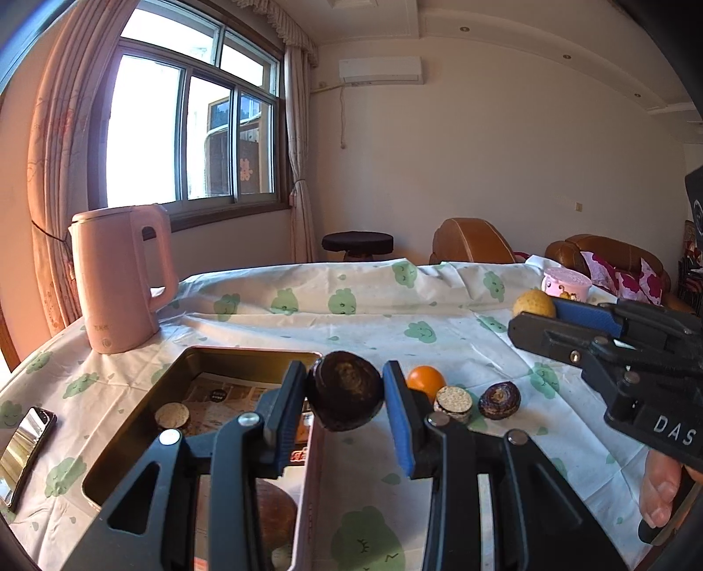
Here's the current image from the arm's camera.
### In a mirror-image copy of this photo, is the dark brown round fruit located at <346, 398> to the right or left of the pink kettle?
left

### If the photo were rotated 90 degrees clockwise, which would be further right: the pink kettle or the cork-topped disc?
the pink kettle

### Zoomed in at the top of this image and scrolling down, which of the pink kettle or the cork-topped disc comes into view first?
the pink kettle

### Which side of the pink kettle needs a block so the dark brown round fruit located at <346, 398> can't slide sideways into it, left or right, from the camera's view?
right

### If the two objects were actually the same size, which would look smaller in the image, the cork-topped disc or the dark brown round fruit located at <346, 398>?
the cork-topped disc

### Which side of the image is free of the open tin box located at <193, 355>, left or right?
right

